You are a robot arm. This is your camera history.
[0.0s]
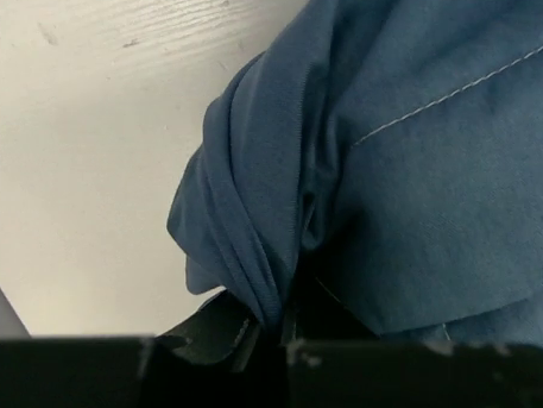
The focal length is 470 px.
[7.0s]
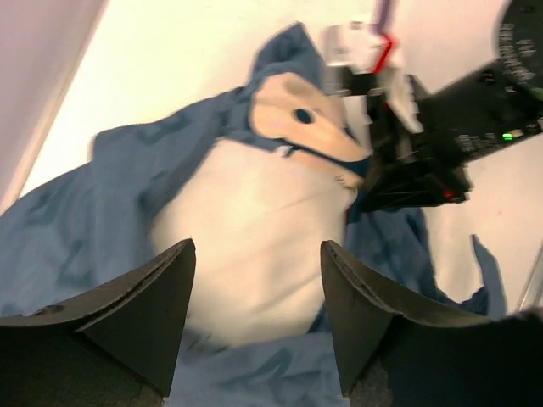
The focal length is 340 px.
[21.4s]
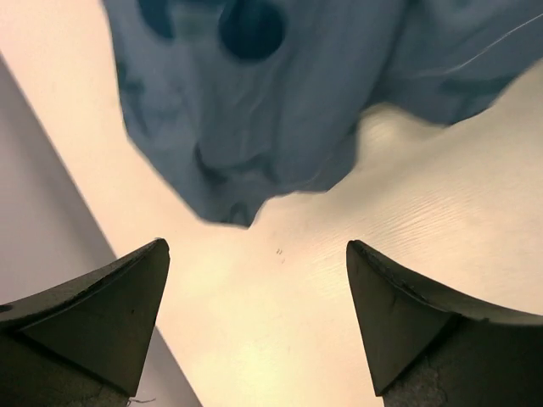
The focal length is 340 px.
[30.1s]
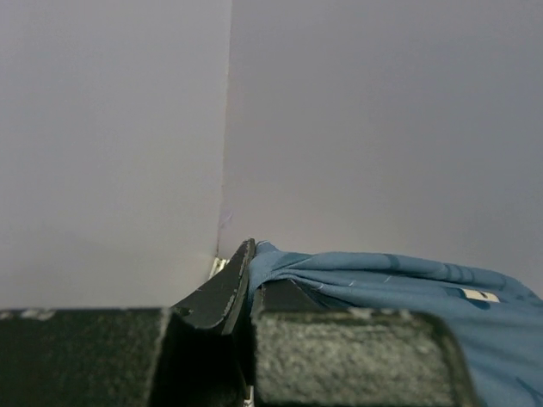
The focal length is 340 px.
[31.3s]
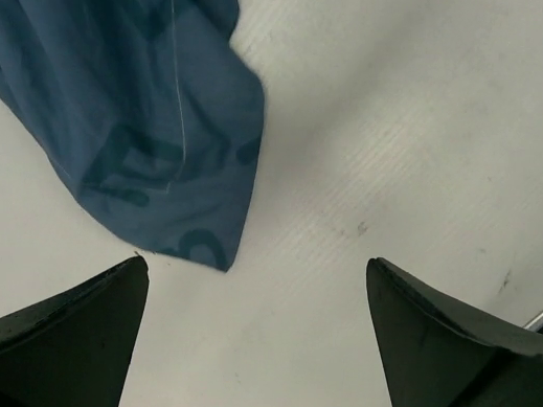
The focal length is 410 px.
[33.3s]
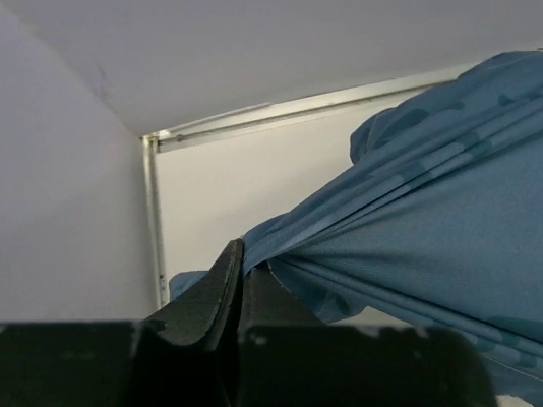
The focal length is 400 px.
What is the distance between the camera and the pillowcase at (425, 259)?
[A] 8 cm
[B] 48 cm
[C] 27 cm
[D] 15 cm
[D] 15 cm
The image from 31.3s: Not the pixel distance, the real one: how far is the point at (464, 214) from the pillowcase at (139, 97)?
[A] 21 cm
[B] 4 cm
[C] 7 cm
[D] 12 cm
[A] 21 cm
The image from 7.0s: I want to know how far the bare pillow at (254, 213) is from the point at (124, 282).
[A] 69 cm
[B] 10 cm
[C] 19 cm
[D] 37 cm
[C] 19 cm
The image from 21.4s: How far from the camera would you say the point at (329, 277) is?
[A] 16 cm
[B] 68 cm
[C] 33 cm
[C] 33 cm
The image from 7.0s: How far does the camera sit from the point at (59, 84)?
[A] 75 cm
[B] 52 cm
[B] 52 cm
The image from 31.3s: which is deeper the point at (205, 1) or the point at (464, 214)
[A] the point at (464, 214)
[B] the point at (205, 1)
[A] the point at (464, 214)
